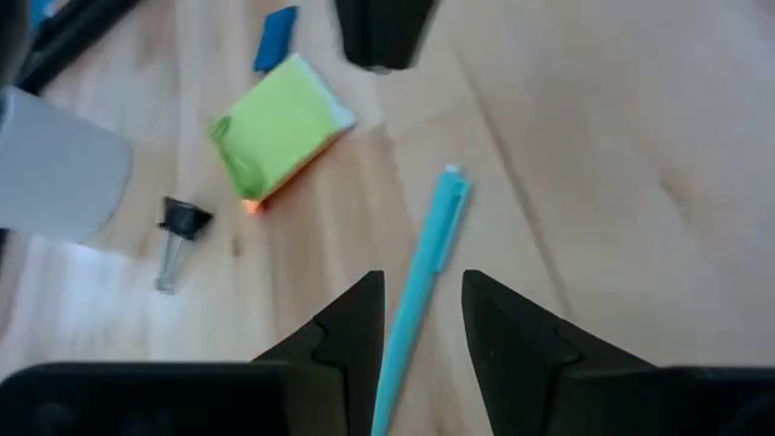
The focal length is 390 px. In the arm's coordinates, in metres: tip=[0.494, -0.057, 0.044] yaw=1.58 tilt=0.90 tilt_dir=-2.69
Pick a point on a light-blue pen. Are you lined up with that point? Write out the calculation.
Light-blue pen: pixel (423, 267)
Spot straight below the gripper: (473, 317)
Offset right in the picture ≈ -0.017 m
Offset up in the picture ≈ 0.020 m
Picture right, in the arm's axes = (cos(yaw), sin(yaw)) = (cos(1.58), sin(1.58)) = (-0.009, 1.000)
Picture up, in the arm's axes = (-sin(yaw), cos(yaw)) = (-1.000, -0.009)
Move = offset right · picture right + offset up · picture up = -0.017 · (-0.009, 1.000) + 0.020 · (-1.000, -0.009) = (-0.020, -0.017) m
Target = tip + move = (0.494, -0.057) + (-0.020, -0.017) = (0.474, -0.074) m
Distance to move = √((-0.020)² + (-0.017)²) = 0.026 m
Lined up (within 0.02 m)? 0.026 ≥ 0.02, so no
